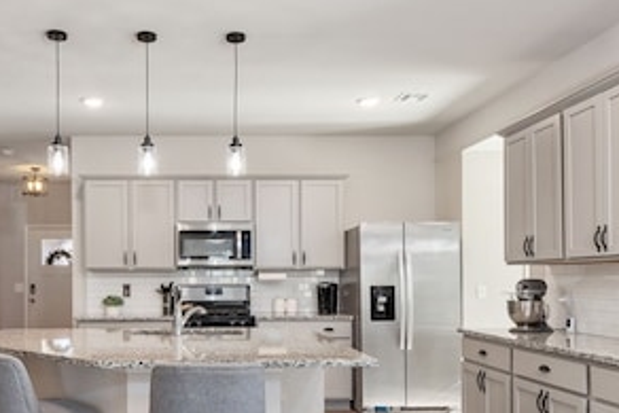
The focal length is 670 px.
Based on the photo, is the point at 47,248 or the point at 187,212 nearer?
the point at 187,212

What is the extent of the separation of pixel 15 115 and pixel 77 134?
0.82 m

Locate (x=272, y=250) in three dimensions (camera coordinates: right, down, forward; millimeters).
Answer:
(-370, 431, 6284)

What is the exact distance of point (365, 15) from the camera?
3.72m

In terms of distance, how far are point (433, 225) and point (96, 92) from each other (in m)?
3.09

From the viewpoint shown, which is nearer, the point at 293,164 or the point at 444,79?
the point at 444,79

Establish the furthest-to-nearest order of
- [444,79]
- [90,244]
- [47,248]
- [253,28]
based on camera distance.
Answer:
[47,248]
[90,244]
[444,79]
[253,28]

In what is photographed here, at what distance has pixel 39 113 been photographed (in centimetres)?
535

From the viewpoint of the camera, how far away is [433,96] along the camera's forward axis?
5.44 metres

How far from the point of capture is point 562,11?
151 inches

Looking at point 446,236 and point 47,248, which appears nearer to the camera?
point 446,236

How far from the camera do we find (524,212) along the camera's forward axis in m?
4.43

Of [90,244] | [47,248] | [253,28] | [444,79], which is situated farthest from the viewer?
[47,248]

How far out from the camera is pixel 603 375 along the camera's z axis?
10.0 feet

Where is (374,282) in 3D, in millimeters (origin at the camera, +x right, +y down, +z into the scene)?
(543, 688, 5970)

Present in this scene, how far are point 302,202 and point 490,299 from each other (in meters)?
1.93

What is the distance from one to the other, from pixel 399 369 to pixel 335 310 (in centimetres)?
89

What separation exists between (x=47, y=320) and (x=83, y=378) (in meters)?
6.18

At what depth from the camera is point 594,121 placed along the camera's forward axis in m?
3.71

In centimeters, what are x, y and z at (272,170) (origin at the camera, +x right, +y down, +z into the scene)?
(-39, -34, 657)

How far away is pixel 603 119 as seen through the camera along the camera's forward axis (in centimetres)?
365

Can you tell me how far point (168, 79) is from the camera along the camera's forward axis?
4617 millimetres

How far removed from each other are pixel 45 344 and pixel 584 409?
2.64 meters
